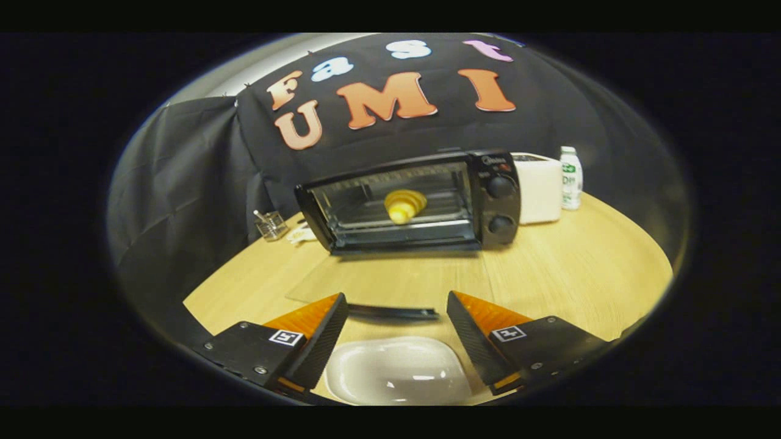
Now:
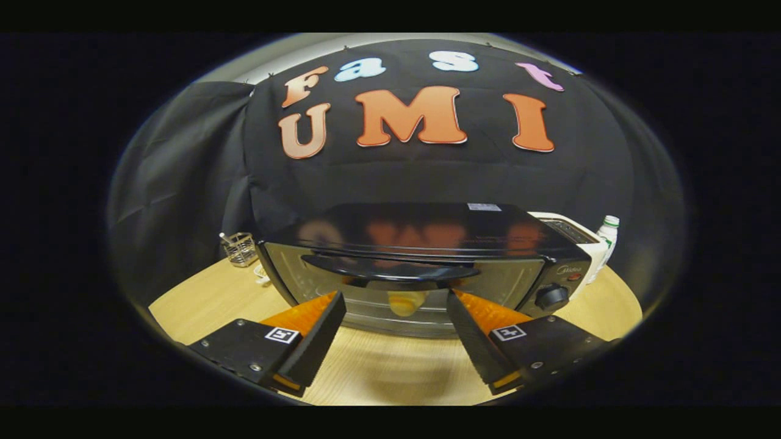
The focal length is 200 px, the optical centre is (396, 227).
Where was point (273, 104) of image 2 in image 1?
[262, 109]
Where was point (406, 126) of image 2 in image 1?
[385, 108]
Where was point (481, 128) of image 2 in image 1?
[447, 100]
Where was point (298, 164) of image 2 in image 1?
[302, 154]
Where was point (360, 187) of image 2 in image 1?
[359, 163]
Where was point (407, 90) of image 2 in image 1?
[377, 80]
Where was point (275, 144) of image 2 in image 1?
[277, 141]
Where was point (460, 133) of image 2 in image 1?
[430, 106]
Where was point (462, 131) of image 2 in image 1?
[431, 104]
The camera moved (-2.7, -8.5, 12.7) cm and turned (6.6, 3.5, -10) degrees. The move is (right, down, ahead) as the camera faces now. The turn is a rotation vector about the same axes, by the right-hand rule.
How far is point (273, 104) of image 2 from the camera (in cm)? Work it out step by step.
In image 1: (262, 109)
Lens distortion: too large to triangulate
Estimated depth ≈ 64.5 cm
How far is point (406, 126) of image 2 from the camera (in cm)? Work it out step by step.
In image 1: (385, 108)
Lens distortion: too large to triangulate
Estimated depth ≈ 59.7 cm
